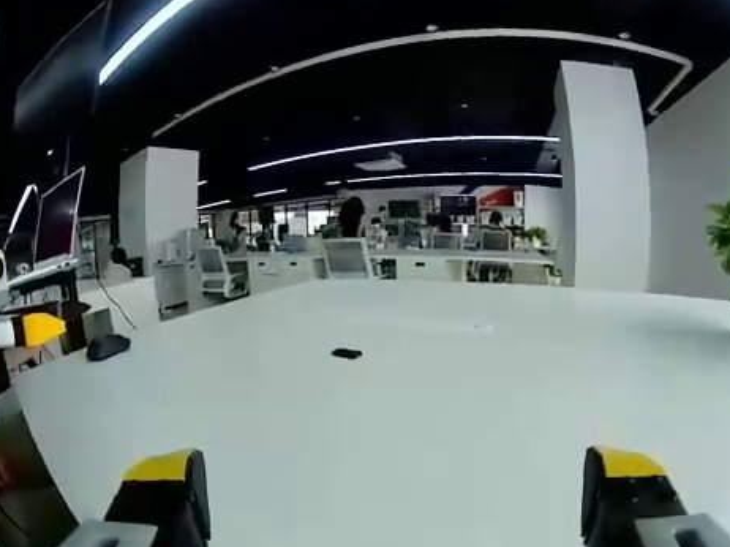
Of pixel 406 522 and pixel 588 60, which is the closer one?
pixel 406 522

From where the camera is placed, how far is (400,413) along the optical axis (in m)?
0.31

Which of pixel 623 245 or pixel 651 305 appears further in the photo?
pixel 623 245

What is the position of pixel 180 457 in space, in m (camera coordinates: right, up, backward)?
(-0.064, -0.059, -0.087)

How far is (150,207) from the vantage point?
4.12 meters

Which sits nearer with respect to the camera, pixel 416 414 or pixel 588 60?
pixel 416 414

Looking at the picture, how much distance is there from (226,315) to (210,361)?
344 mm

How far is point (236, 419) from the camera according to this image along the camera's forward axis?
0.982ft

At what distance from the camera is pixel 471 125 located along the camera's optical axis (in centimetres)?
452.1

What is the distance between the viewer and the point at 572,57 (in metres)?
2.34

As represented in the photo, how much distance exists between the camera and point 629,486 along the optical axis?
0.06 metres

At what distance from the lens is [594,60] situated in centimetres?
224.3

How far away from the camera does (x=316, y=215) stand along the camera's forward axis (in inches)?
213.90

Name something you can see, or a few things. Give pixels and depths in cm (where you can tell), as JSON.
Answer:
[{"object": "black mouse", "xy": [108, 347]}, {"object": "table", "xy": [414, 408], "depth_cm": 31.4}, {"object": "buckle", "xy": [346, 353], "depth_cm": 49.1}]

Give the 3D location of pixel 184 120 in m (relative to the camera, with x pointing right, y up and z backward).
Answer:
(-2.631, 2.254, -3.937)

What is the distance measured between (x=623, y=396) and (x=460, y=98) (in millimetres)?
4357

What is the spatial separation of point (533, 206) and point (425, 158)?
184.0 cm

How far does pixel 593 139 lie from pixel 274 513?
136.95 inches
